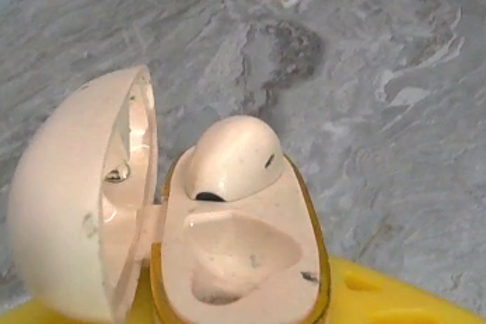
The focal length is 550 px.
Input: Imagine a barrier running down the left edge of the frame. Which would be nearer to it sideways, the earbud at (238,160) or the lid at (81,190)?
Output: the lid
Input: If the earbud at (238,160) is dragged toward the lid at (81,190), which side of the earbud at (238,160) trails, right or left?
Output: right
